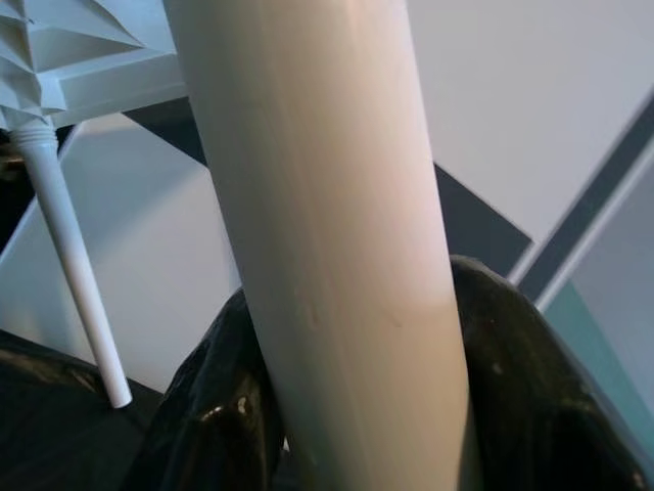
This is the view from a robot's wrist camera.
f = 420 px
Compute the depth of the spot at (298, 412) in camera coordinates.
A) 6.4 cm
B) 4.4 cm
A
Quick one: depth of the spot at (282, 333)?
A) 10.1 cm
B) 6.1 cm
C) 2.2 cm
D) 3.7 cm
B
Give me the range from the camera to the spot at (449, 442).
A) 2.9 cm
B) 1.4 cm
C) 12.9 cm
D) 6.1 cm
D
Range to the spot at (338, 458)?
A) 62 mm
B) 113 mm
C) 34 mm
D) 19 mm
A
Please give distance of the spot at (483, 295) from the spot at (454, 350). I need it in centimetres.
1.1 cm
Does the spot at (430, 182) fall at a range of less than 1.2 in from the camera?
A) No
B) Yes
A
